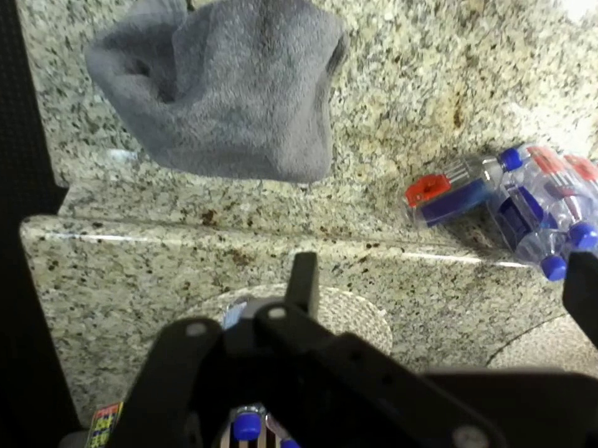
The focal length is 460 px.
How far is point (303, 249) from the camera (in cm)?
59.3
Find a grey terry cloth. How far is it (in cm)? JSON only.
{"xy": [210, 75], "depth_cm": 40.6}
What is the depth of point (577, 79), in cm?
62.2
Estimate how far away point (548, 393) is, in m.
0.09
